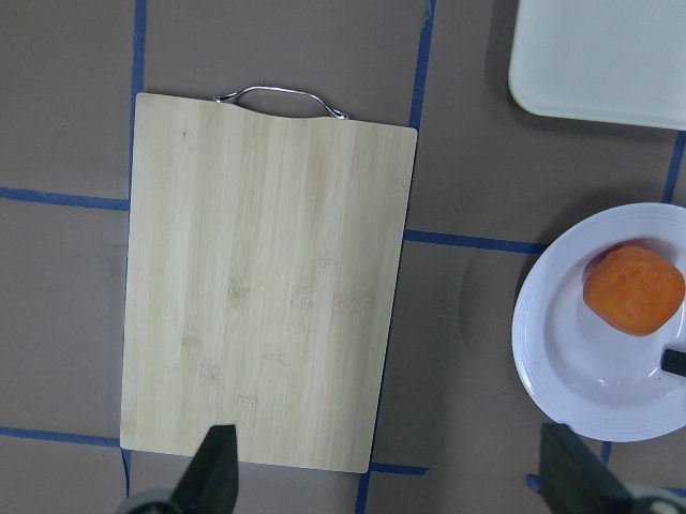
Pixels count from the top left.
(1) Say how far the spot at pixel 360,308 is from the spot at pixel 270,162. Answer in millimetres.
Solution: 155
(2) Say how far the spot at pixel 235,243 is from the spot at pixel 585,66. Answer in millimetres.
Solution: 342
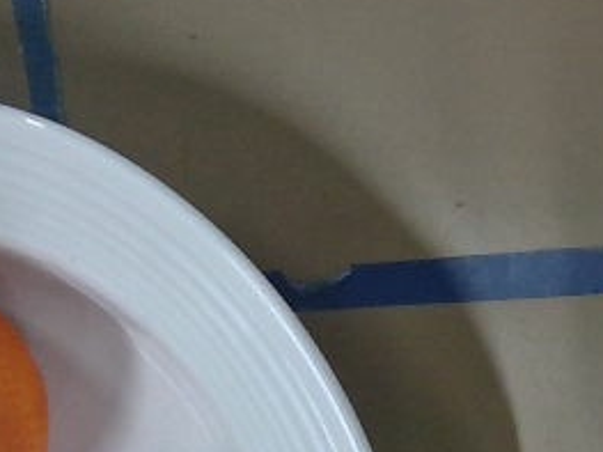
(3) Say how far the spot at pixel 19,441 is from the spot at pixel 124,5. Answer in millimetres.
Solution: 99
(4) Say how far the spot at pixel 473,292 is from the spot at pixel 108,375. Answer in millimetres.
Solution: 87
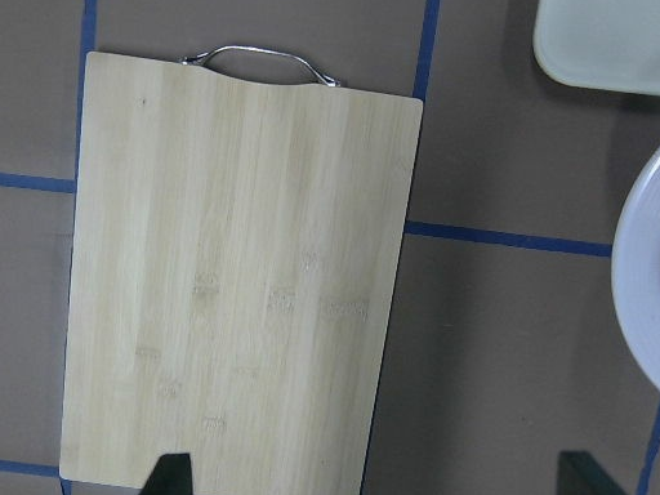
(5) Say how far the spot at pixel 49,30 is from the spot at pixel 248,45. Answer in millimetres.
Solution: 142
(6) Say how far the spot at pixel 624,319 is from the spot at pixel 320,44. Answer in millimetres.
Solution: 292
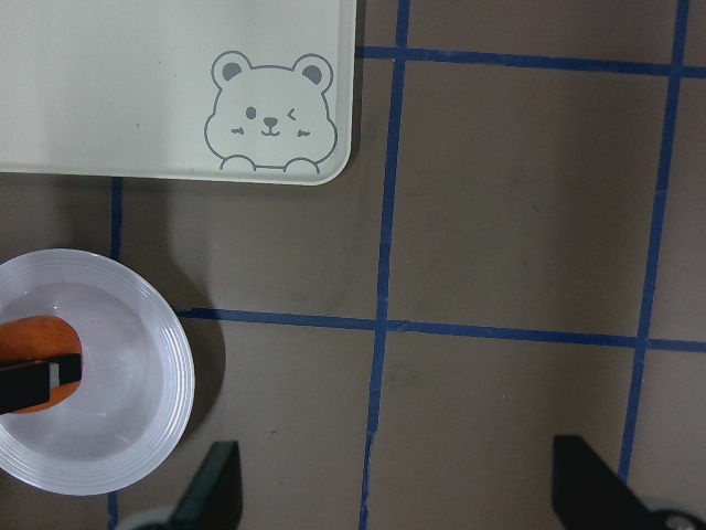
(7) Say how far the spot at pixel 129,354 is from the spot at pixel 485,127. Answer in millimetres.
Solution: 378
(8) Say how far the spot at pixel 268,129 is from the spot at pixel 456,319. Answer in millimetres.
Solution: 237
